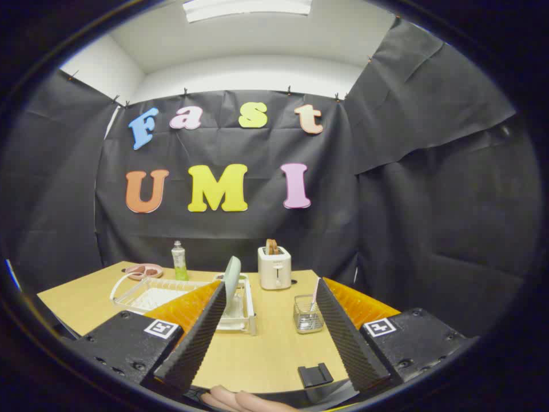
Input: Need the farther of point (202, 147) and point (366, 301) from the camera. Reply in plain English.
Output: Point (202, 147) is the farther one.
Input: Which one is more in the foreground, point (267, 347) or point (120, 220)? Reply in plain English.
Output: Point (267, 347), it seems.
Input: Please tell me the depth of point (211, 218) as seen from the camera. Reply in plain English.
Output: Around 101.0cm.
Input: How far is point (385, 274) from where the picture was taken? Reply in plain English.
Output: Looks like 74.1cm.
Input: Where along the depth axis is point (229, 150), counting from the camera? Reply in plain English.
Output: 105.9cm from the camera.
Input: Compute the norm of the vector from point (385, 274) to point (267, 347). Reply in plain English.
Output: Looks like 72.1cm.
